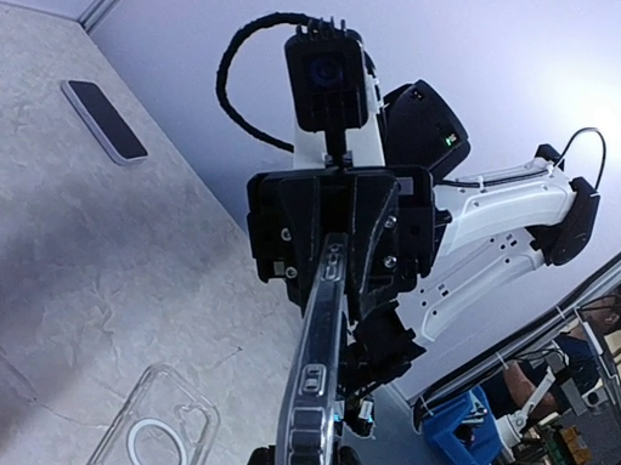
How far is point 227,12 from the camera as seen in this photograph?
697 mm

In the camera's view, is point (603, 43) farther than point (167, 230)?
Yes

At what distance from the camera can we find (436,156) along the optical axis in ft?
0.965

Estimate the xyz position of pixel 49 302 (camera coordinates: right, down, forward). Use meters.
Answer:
(-0.202, 0.053, 0.288)

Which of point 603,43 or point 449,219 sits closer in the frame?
point 449,219

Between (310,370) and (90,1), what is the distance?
86.9cm

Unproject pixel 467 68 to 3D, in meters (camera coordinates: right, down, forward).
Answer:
(0.266, -0.279, 0.661)

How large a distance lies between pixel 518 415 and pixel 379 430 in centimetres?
87.6

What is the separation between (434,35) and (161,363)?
2.105 feet

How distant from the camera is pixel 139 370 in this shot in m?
0.327

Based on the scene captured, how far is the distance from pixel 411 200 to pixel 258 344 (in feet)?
1.130

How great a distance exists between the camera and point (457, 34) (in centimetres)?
65.0

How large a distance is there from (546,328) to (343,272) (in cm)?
74.3

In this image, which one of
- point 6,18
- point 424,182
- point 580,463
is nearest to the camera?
point 424,182

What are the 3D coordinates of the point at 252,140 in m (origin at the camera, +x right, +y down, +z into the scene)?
(-0.102, -0.164, 0.745)

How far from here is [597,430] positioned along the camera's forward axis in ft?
10.200

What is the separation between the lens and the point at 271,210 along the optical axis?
0.720 ft

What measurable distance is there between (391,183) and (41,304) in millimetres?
268

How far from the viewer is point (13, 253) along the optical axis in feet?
0.931

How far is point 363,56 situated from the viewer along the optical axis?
0.628 ft

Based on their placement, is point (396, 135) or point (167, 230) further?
point (167, 230)

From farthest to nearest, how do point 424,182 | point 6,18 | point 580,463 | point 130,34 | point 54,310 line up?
1. point 580,463
2. point 130,34
3. point 6,18
4. point 54,310
5. point 424,182

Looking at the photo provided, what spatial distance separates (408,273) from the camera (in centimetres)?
22.7
